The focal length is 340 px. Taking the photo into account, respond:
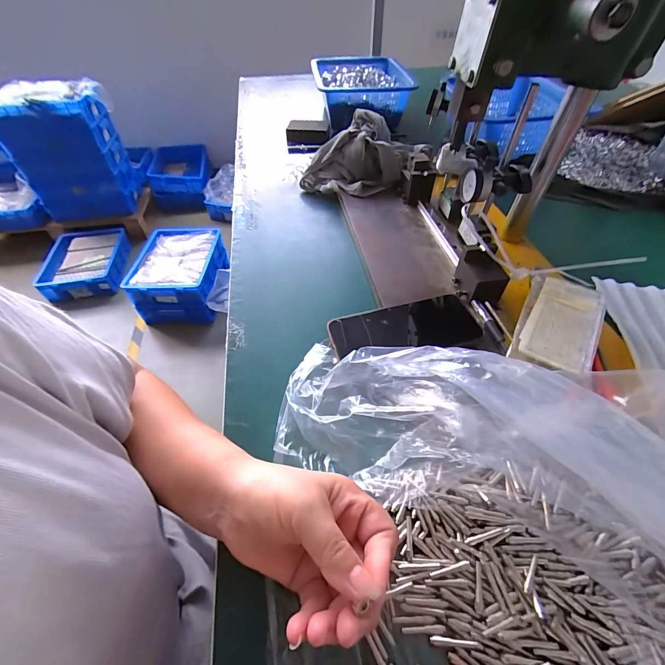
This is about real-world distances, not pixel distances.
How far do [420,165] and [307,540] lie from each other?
0.543 meters

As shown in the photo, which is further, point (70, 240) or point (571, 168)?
point (70, 240)

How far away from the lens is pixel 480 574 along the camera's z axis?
0.241 m

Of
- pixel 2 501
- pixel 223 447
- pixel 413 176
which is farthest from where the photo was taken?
pixel 413 176

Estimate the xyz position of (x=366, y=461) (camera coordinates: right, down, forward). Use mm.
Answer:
(31, 116, 307)

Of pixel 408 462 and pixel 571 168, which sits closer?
pixel 408 462

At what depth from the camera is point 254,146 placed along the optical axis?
1391 millimetres

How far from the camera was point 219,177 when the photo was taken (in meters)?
2.054

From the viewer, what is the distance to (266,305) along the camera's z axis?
46.0cm

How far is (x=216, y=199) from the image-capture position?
2.000 meters

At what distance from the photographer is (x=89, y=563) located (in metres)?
0.178

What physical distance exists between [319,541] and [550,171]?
481mm

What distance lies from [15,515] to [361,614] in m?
0.182

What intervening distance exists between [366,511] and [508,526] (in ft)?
0.381

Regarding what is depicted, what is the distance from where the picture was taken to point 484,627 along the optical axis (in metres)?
0.224

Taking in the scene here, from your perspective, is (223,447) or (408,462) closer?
(223,447)

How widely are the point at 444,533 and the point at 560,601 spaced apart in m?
0.081

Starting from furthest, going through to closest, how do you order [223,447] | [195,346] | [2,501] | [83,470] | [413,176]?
1. [195,346]
2. [413,176]
3. [223,447]
4. [83,470]
5. [2,501]

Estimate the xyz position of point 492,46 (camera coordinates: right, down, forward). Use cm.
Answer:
(14.1, -25.2, 30.2)

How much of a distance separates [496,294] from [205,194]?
209.1 centimetres

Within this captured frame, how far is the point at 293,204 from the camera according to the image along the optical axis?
63.2 cm

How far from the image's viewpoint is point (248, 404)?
1.141 ft

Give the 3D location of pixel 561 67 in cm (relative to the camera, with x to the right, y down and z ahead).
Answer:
(21.2, -24.6, 31.7)
